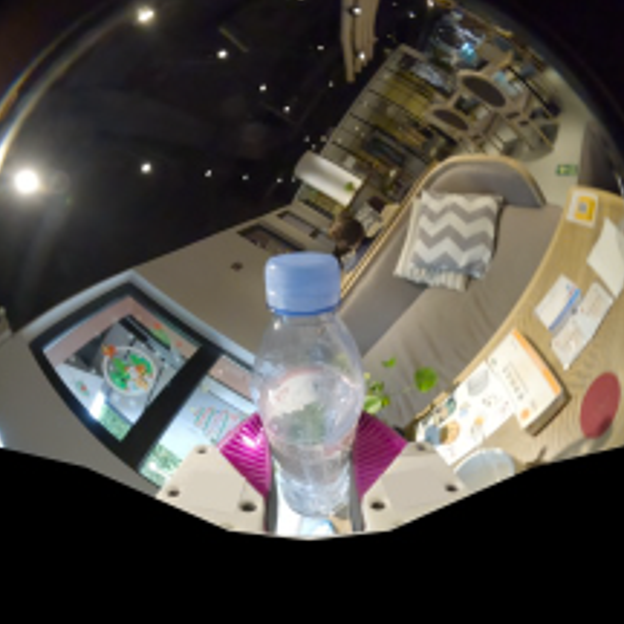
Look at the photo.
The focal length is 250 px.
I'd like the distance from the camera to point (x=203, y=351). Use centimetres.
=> I'd estimate 173.1 cm.
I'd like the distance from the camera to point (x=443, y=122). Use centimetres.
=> I'd estimate 194.7 cm.
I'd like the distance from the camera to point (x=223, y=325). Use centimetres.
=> I'd estimate 193.3 cm.
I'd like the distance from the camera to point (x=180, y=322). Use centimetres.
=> I'd estimate 181.1 cm.
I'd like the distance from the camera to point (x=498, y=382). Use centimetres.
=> I'd estimate 34.0 cm.
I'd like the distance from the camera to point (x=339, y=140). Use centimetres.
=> I'd estimate 493.3 cm.
